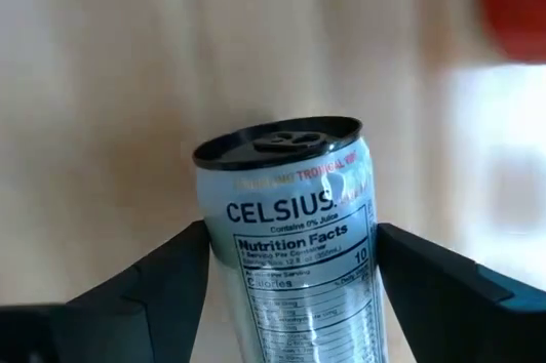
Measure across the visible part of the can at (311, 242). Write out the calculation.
Actual size ≈ 4.6 cm
Edge pixels: (213, 250), (374, 237)
Apparent size = √((374 − 213)² + (250 − 237)²) = 162 px
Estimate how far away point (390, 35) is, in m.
0.130
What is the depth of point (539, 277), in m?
0.197
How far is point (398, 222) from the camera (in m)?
0.158
